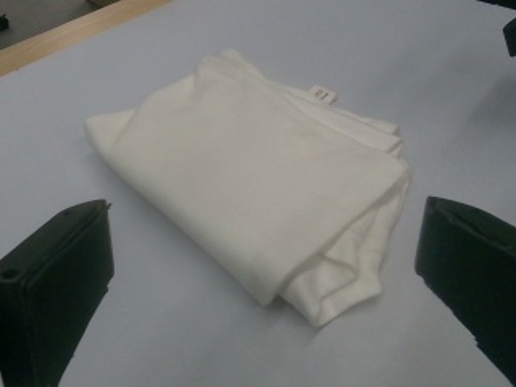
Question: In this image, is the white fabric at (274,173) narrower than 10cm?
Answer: no

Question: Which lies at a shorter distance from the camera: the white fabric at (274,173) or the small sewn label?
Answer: the white fabric

